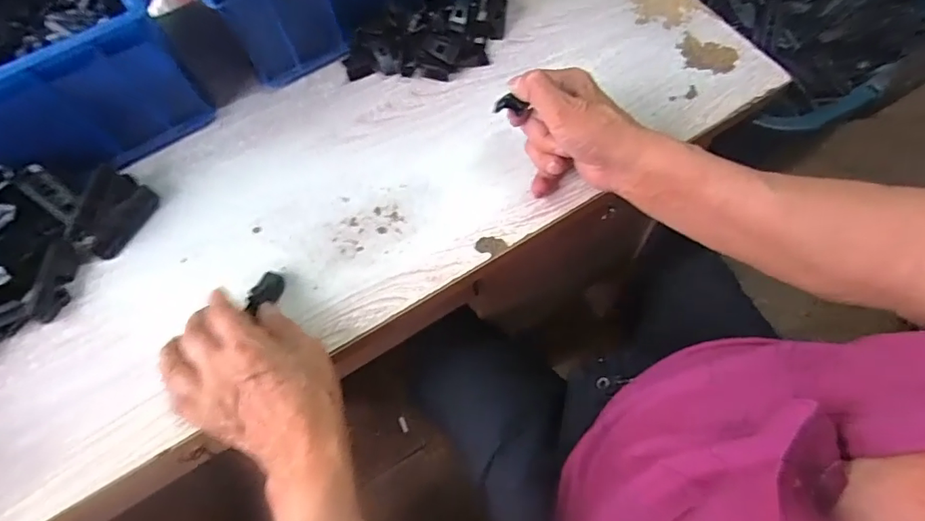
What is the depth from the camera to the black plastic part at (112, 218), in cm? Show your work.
Edges: (133, 177), (82, 256)
Actual size across the line of sight ≈ 8.3 cm
Size in pixels = √((133 - 82)² + (256 - 177)²) = 94 px
Focal length ≈ 510 px
Depth = focal length × actual size / size in pixels = 510 × 8.3 / 94 = 45.0 cm
